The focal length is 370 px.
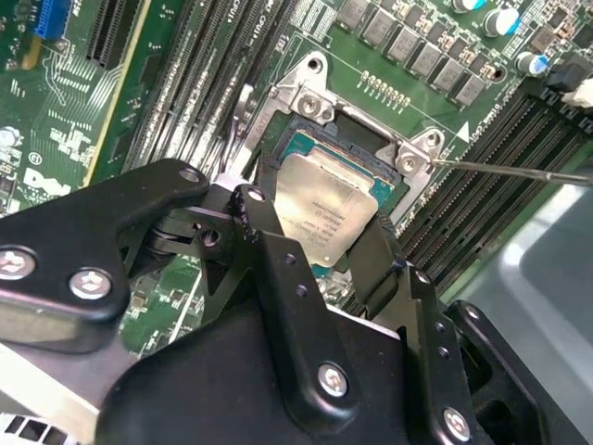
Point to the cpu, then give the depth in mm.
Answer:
(326, 209), 146 mm

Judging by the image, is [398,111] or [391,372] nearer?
[391,372]

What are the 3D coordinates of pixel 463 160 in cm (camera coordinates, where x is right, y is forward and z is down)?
(7.1, 15.4, -2.5)

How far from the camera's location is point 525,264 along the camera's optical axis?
0.165m

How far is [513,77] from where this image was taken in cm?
13.9

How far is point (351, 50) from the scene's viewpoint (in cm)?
13.4

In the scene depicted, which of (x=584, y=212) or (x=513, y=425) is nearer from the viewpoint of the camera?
(x=513, y=425)

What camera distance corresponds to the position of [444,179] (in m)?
0.158

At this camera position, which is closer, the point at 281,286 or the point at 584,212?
the point at 281,286

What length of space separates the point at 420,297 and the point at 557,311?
0.244ft

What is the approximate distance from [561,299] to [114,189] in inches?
6.41

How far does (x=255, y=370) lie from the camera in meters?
0.066

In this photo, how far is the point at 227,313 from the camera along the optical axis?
7.7cm

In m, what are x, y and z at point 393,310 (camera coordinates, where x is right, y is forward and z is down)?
(0.030, 0.112, 0.028)

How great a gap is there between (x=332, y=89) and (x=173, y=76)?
0.195 feet

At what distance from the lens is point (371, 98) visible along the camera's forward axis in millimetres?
142

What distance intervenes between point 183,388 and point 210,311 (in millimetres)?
45

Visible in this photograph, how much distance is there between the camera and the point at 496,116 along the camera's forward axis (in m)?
0.146
